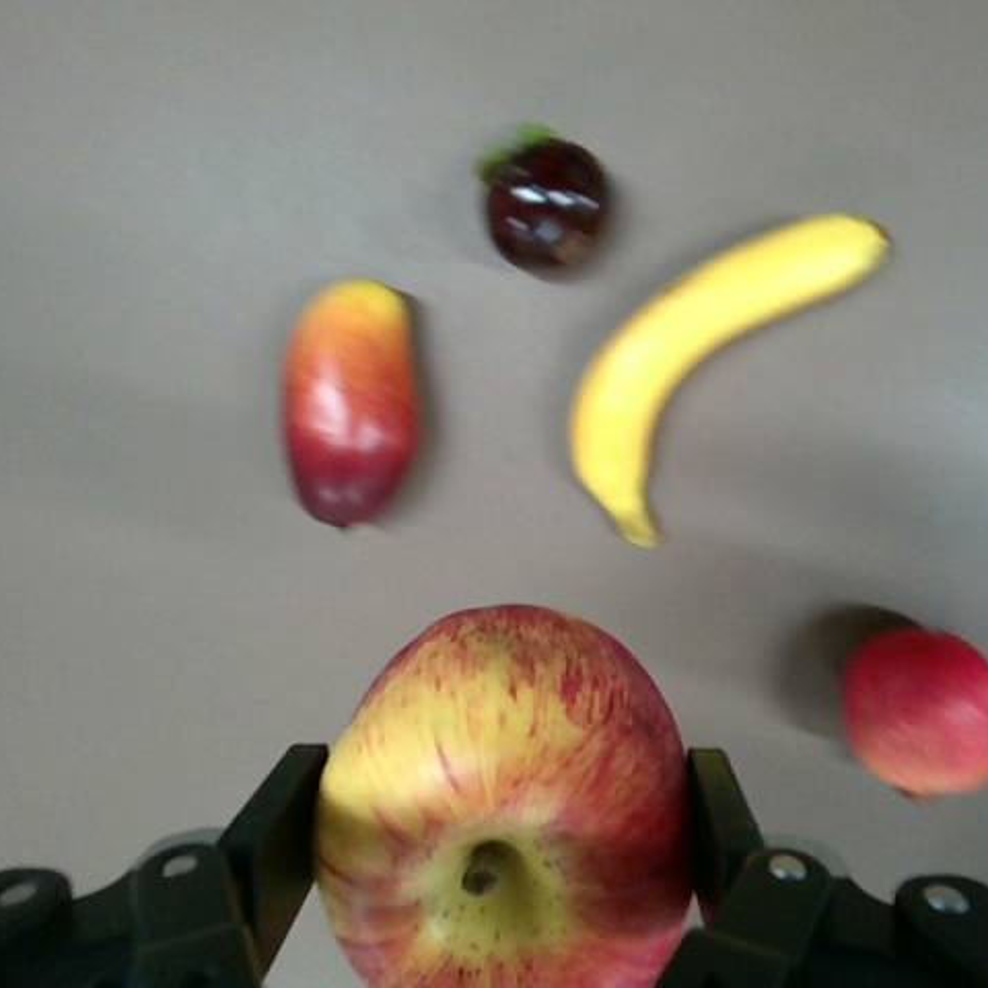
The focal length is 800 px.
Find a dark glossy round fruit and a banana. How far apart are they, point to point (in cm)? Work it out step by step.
Dark glossy round fruit: pixel (546, 194), depth: about 35.3 cm
Banana: pixel (812, 258), depth: about 36.2 cm
Difference in the image plane: about 12.3 cm
Depth difference = 36.2 - 35.3 = 0.9 cm
Straight-line distance = sqrt(difference in the image plane^2 + depth difference^2) = sqrt(12.3^2 + 0.9^2) = 12.3 cm
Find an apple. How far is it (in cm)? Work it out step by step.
Position in the image: (501, 803)
Edges: (320, 795), (684, 795)
Apparent size = 684 - 320 = 364 px
True size: about 6.3 cm
Depth = focal length * true size / apparent size = 800 * 6.3 / 364 = 13.8 cm
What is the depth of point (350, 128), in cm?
40.3
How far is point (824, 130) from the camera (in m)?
0.386
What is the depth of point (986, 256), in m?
0.389
